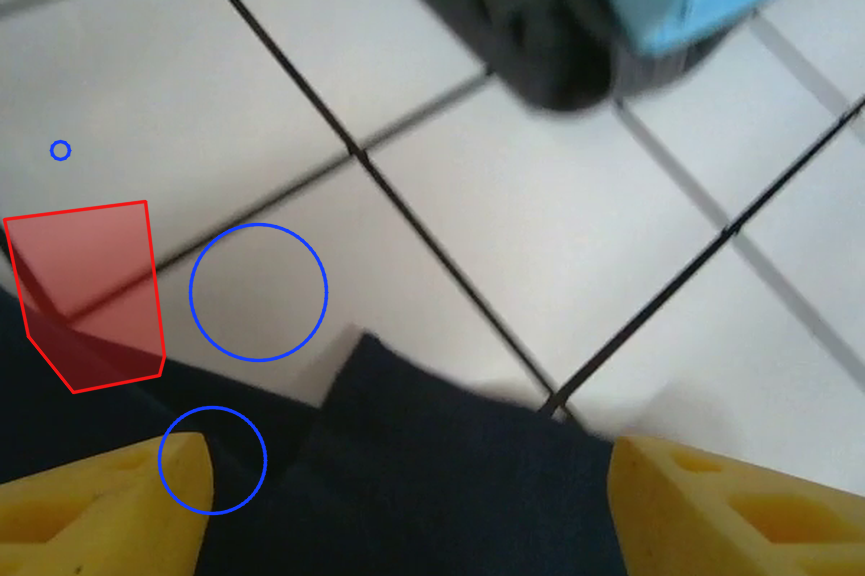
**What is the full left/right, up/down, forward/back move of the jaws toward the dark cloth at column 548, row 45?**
Right 49 mm / up 50 mm / forward 139 mm

